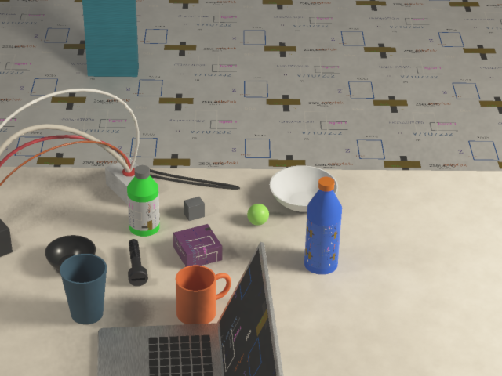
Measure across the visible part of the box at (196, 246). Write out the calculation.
True span ≈ 8.6 cm
Edge pixels: (176, 251), (218, 241)
Span in pixels = √((218 - 176)² + (251 - 241)²) = 43 px
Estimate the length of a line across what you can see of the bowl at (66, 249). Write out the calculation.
True span ≈ 9.0 cm
Edge pixels: (47, 258), (90, 239)
Span in pixels = √((90 - 47)² + (258 - 239)²) = 47 px
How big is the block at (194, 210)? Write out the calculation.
True span ≈ 4.4 cm
Edge pixels: (191, 198), (196, 218)
Span in pixels = √((196 - 191)² + (218 - 198)²) = 21 px
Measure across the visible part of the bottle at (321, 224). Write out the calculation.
True span ≈ 6.6 cm
Edge pixels: (306, 224), (340, 226)
Span in pixels = √((340 - 306)² + (226 - 224)²) = 34 px
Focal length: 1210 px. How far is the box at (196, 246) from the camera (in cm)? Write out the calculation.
Depth = focal length · true span / span in pixels = 1210 · 8.6 / 43 = 242.0 cm
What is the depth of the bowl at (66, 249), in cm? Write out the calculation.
Depth = focal length · true span / span in pixels = 1210 · 9.0 / 47 = 231.7 cm
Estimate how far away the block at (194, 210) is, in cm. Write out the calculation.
Depth = focal length · true span / span in pixels = 1210 · 4.4 / 21 = 253.5 cm
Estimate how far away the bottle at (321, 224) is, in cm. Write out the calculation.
Depth = focal length · true span / span in pixels = 1210 · 6.6 / 34 = 234.9 cm
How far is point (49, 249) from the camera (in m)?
2.361
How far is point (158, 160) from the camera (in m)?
3.887
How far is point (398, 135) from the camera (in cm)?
403.4
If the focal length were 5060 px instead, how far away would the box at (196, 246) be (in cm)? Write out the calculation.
Depth = focal length · true span / span in pixels = 5060 · 8.6 / 43 = 1012.0 cm
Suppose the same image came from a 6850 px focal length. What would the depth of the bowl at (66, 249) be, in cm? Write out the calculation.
Depth = focal length · true span / span in pixels = 6850 · 9.0 / 47 = 1311.7 cm
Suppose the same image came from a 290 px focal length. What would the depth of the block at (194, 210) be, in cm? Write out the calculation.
Depth = focal length · true span / span in pixels = 290 · 4.4 / 21 = 60.8 cm
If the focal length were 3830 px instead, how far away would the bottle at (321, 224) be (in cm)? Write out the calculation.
Depth = focal length · true span / span in pixels = 3830 · 6.6 / 34 = 743.5 cm
